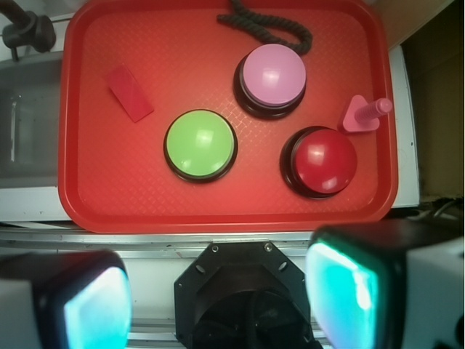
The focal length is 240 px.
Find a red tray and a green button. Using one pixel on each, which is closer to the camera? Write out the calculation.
Red tray: pixel (146, 204), depth ≈ 28.4 cm
Green button: pixel (200, 144), depth ≈ 25.1 cm
Depths: 25.1 < 28.4
Closer to the camera: green button
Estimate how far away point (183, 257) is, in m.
0.282
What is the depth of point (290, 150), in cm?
26.6
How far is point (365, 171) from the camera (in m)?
0.288
